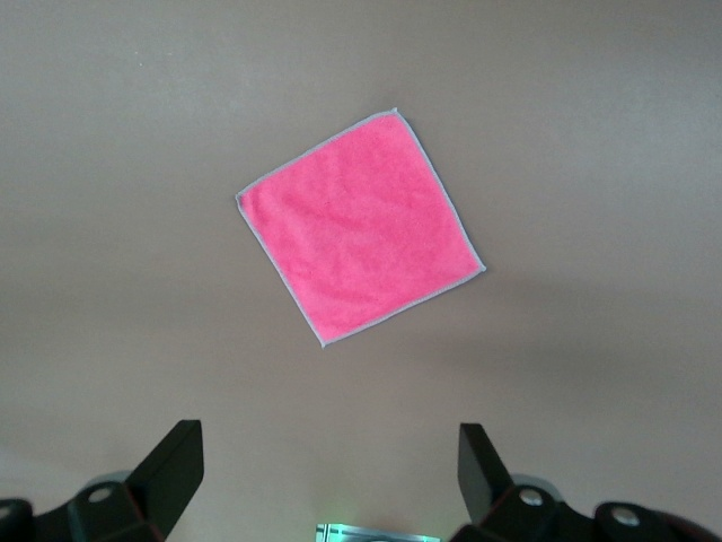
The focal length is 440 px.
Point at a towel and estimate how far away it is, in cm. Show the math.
Position in the image: (354, 220)
Edge pixels: (280, 274), (441, 185)
Apparent size = sqrt((441 - 280)^2 + (274 - 185)^2) = 184 px
True size: about 23.8 cm
Depth = focal length * true size / apparent size = 440 * 23.8 / 184 = 56.9 cm
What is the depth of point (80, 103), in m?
0.54
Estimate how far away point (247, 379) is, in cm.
62.4
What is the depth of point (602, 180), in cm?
53.6
